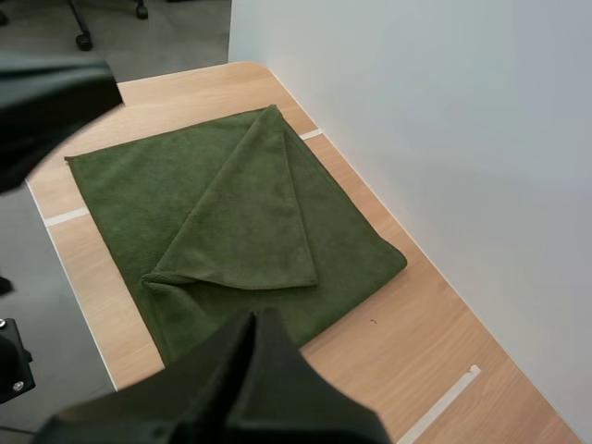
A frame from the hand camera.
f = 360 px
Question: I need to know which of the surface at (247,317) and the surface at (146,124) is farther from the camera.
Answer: the surface at (146,124)

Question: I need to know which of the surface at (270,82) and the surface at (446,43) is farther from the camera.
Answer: the surface at (270,82)

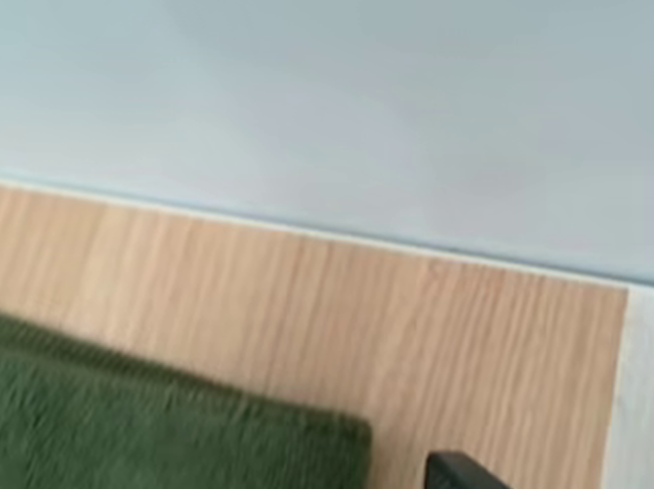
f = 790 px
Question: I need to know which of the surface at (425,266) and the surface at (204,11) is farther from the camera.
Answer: the surface at (425,266)

